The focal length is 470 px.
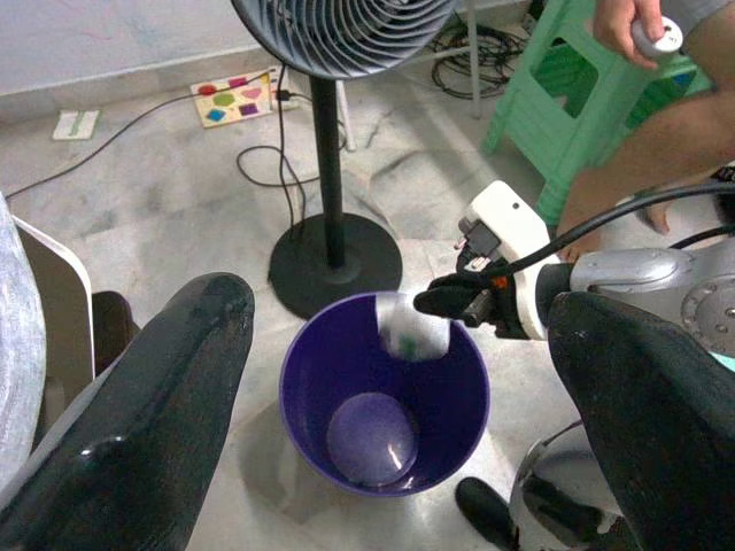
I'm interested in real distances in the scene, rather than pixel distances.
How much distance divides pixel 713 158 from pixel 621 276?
24.21 inches

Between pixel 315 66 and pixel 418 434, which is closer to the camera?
pixel 315 66

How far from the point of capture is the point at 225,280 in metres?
0.092

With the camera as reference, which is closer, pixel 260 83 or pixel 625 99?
pixel 625 99

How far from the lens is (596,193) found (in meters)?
0.938

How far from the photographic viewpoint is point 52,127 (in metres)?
1.147

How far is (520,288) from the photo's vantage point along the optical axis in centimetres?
32.4

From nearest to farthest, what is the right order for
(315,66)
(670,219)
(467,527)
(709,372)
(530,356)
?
(709,372), (315,66), (467,527), (530,356), (670,219)

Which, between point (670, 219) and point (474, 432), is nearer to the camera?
point (474, 432)

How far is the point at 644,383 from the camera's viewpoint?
0.071 meters

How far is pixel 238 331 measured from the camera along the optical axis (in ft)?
0.294

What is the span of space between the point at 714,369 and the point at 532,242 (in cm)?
25.9

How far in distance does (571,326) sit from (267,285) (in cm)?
91.6

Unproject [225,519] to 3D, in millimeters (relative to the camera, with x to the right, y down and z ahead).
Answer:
(-238, 401, 758)

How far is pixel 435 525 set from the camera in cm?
77.1

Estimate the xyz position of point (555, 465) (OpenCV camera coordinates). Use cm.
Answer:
(18.2, 18.9, 45.7)

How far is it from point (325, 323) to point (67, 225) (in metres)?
0.716

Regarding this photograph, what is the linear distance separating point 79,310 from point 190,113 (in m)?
0.978

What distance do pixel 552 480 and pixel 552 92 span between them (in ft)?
2.990

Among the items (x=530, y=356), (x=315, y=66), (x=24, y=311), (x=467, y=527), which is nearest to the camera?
(x=24, y=311)

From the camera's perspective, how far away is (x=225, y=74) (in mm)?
1281

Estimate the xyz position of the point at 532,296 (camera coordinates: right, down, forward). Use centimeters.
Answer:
(11.3, 1.5, 32.4)

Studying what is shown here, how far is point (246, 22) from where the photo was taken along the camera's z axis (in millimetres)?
456
